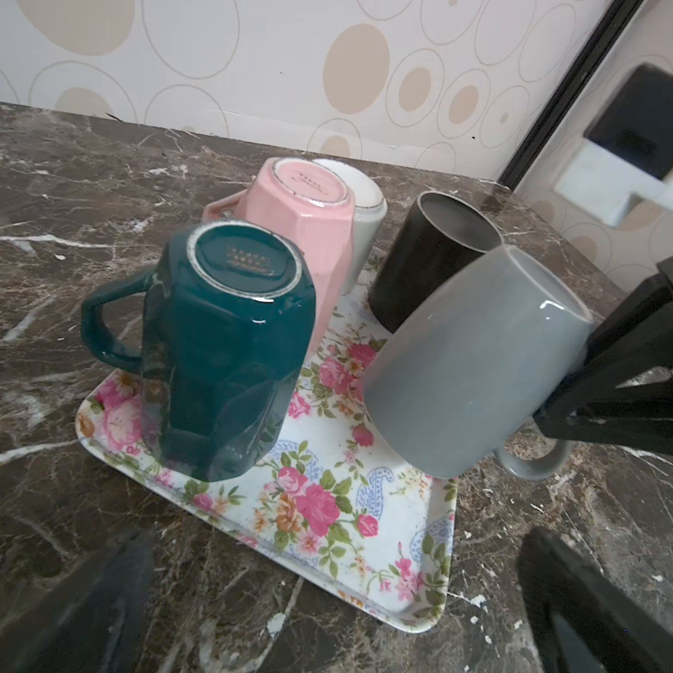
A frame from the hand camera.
1. Plotting raw top-origin pixel (x, y) centers on a standard y-up chart, which point sits nearer the chart's bottom, the grey mug at x=470, y=365 or the pink mug at x=299, y=199?
the pink mug
2. Does the teal mug at x=227, y=290 lie within pixel columns width / 2 to width?
no
3. If a robot mixed up left and right and fetched what it thought was the left one of the grey mug at x=470, y=365 and the teal mug at x=227, y=290 in this image, which would it bring, the teal mug at x=227, y=290 or the grey mug at x=470, y=365?
the grey mug
4. Would a small move of the gripper to the camera's right take it farther from the grey mug at x=470, y=365?
no
